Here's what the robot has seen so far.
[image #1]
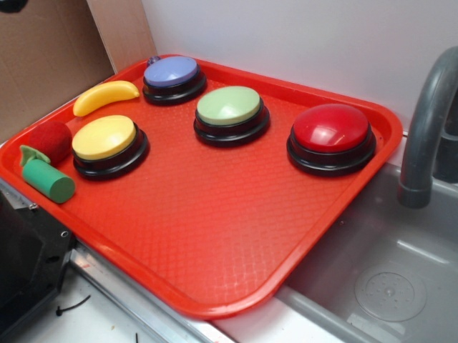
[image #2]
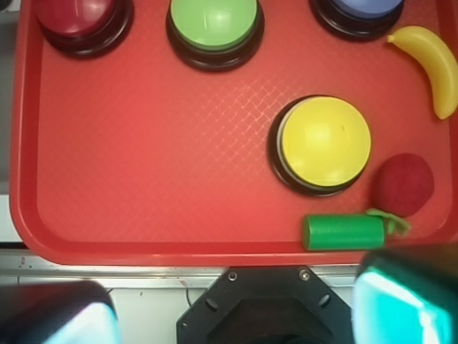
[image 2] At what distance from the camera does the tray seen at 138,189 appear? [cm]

28.0 cm

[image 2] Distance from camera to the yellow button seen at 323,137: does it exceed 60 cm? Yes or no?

no

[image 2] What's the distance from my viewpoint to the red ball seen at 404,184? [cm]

24.9 cm

